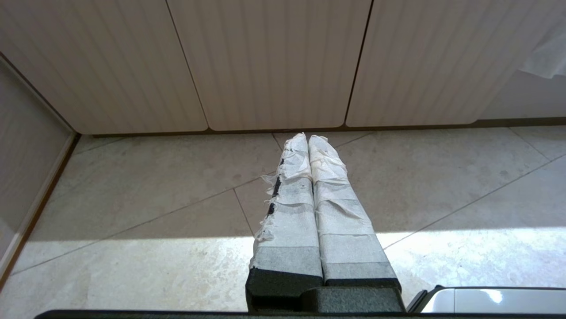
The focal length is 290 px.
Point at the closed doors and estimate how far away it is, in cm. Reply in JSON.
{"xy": [270, 61], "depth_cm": 71.1}
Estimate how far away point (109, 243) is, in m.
0.77
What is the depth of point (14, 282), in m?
0.71
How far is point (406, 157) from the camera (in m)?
0.92
